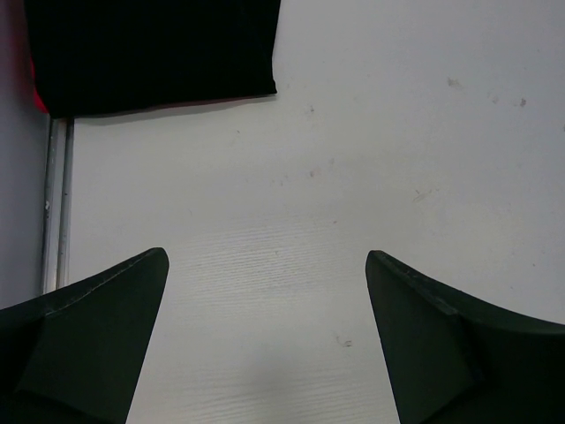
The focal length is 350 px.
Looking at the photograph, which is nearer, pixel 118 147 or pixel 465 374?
pixel 465 374

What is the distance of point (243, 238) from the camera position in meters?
0.379

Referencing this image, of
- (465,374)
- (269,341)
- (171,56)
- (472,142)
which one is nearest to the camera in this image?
(465,374)

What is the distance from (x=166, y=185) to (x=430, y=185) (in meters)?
0.307

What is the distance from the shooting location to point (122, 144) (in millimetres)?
403

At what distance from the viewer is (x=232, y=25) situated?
1.302 ft

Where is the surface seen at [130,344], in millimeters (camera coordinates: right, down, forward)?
(-50, 42, 115)

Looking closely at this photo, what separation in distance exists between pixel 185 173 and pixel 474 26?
17.26 inches

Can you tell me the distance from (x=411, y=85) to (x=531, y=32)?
0.201 m

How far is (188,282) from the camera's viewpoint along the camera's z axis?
1.197 feet

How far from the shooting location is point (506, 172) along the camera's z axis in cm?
41.4

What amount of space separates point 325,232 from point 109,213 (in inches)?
9.47

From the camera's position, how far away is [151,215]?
1.255ft

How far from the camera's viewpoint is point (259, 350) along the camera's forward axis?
35.0 centimetres

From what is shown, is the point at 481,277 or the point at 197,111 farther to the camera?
the point at 197,111

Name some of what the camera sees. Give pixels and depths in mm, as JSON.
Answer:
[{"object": "metal rail", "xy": [55, 203], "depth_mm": 392}, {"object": "shirt", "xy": [163, 53], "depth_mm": 386}]

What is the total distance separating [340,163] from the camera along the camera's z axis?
0.407m

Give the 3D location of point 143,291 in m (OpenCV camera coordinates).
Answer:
(-0.050, 0.027, 0.126)
